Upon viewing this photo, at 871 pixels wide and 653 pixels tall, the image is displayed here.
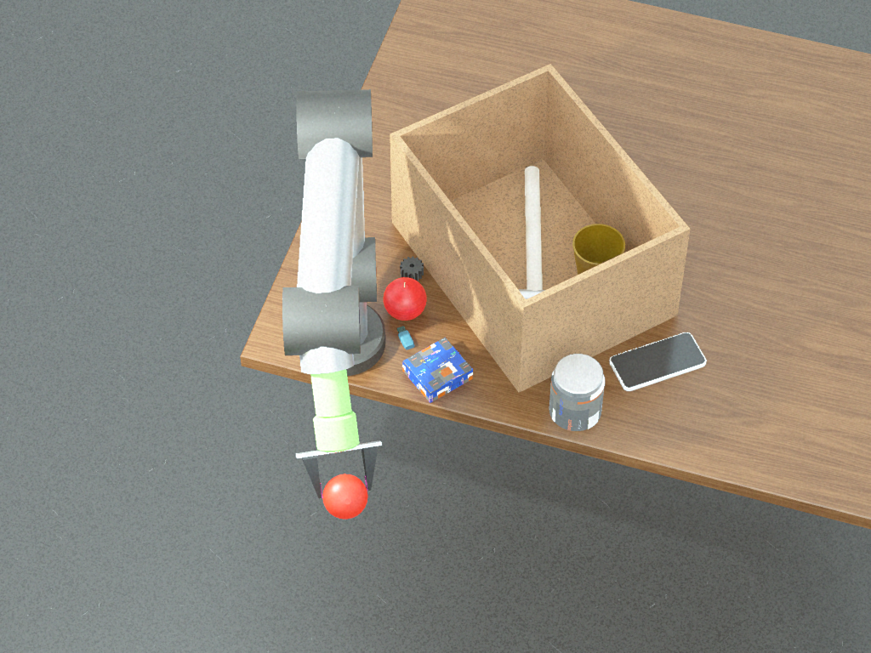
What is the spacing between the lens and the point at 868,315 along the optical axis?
11.832 feet

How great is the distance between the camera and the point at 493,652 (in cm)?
396.1

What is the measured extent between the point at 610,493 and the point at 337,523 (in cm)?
50.9

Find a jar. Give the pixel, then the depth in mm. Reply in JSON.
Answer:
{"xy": [577, 392], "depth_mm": 3390}

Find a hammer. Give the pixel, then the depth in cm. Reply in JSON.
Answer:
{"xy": [532, 233], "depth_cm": 367.1}

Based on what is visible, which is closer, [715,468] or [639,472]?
[715,468]

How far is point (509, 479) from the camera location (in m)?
4.18

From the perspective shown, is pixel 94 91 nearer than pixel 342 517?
No

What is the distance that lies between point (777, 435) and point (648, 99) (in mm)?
718

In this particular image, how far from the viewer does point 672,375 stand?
3528 millimetres

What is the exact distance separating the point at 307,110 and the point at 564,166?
2.065ft

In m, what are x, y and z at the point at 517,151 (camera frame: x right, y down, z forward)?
(0.137, -0.292, 3.745)

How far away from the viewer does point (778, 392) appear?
11.537 ft

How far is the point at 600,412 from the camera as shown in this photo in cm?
347.4

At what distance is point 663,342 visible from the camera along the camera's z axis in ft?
11.69

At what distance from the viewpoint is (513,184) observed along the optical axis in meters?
3.77

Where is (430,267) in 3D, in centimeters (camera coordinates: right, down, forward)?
(-0.8, -9.6, 364.1)

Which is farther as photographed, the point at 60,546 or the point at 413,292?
the point at 60,546

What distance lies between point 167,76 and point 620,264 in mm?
1689
